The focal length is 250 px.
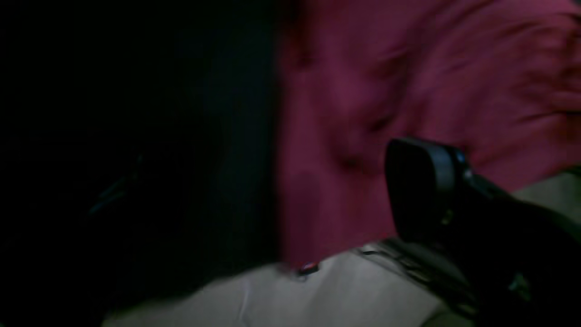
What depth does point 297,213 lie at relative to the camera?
16.6 cm

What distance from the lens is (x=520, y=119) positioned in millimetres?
242

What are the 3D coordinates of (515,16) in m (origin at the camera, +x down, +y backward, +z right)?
(-0.139, -0.225, 0.206)

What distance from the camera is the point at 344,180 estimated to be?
18.0 centimetres

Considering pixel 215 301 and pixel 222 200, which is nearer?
pixel 222 200

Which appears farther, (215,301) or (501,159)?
(215,301)

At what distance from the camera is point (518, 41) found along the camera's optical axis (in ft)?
0.75

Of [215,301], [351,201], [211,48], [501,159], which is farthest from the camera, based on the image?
[215,301]

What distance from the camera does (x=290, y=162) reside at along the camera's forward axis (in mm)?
164

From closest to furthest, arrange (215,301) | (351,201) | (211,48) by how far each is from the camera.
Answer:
(211,48) → (351,201) → (215,301)

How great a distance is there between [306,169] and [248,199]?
0.142 ft

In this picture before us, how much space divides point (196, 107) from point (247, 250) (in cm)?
9.4

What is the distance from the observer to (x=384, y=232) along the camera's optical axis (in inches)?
7.54

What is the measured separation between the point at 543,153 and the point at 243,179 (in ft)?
1.03

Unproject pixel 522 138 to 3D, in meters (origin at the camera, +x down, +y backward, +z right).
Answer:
(-0.028, -0.244, 0.228)

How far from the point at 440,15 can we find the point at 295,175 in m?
0.17

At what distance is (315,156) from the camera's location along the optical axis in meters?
0.17

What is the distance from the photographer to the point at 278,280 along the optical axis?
0.96 metres

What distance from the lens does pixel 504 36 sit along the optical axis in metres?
0.22

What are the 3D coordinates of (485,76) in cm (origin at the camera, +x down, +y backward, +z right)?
(-8.2, -22.3, 17.5)

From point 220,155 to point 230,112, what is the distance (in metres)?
0.03

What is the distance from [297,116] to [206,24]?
75 millimetres

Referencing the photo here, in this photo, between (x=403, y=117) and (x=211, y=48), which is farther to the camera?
(x=403, y=117)
